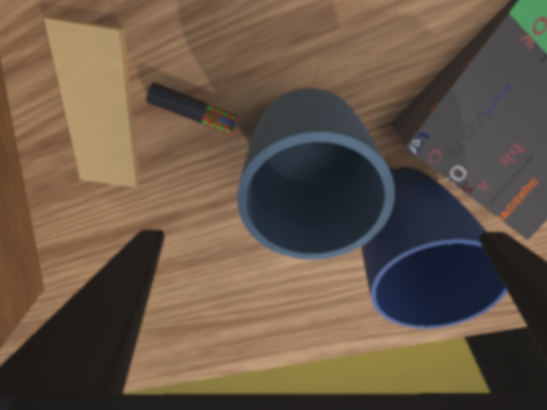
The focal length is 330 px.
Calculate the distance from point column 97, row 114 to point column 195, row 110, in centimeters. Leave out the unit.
5.2

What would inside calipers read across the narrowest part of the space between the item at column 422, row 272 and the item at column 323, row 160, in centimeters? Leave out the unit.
0.7

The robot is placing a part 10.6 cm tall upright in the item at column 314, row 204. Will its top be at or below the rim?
no

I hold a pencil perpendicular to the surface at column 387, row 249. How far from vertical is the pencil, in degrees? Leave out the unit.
89

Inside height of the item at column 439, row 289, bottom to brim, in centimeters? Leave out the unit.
6.4

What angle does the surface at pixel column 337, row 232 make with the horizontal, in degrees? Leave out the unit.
89

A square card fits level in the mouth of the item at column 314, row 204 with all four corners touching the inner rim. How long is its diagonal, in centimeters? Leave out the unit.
5.4

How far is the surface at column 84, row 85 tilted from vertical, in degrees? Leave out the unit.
90

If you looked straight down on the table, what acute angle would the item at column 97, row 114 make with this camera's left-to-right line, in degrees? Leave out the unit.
81

